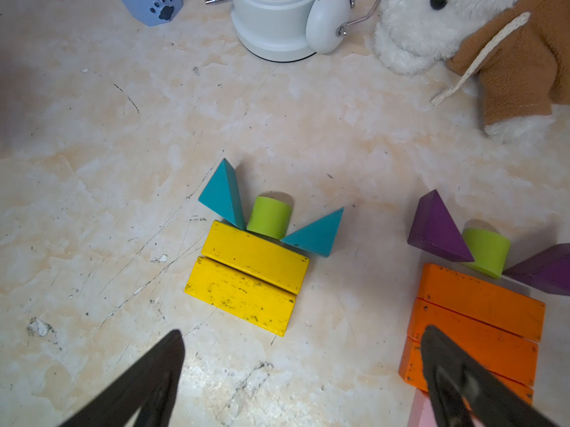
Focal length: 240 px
Query: Say how far the tool tip is from the lime-green stub. No need to be exact.
Result: around 123 mm
Query: What is the full left/right, up/down, forward/back move of the jaws toward the pink bar? No need to be exact.
Result: 91 mm right; 115 mm down; 36 mm forward
